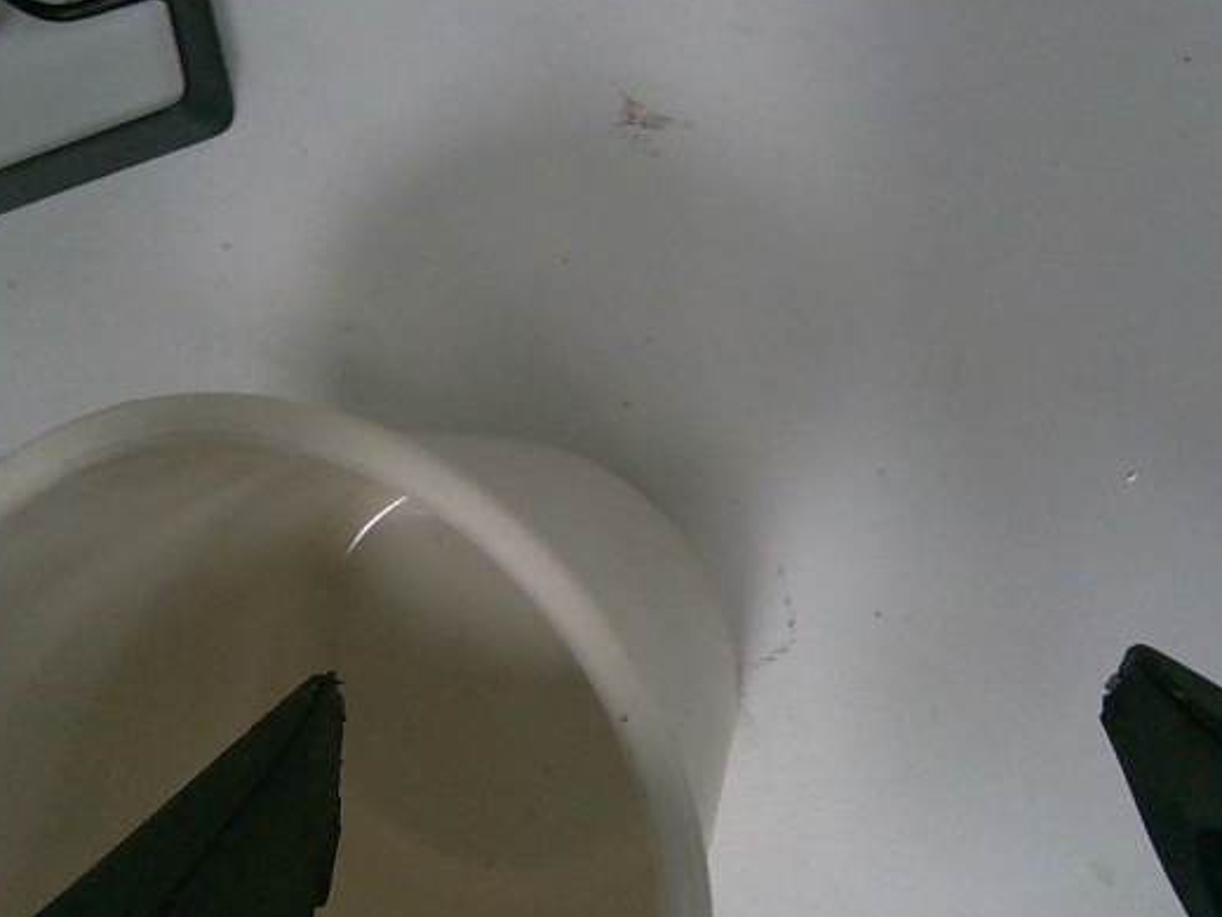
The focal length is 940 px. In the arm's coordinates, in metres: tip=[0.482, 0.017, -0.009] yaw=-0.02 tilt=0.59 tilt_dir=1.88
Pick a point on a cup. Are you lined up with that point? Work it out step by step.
Cup: at (565, 577)
Spot straight below the gripper: (683, 679)
Error right in the image ≈ -0.007 m
Error up in the image ≈ 0.013 m
Image right, in the arm's axes = (cos(yaw), sin(yaw)) = (cos(-0.02), sin(-0.02)) = (1.000, -0.020)
Image up, in the arm's axes = (-sin(yaw), cos(yaw)) = (0.020, 1.000)
Move = error right × image right + error up × image up = -0.007 × (1.000, -0.020) + 0.013 × (0.020, 1.000) = (-0.007, 0.013) m
New position = tip + move = (0.482, 0.017) + (-0.007, 0.013) = (0.475, 0.030) m
Length of the move = √((-0.007)² + 0.013²) = 0.015 m
Lined up (within 0.02 m)? 0.015 < 0.02, so yes
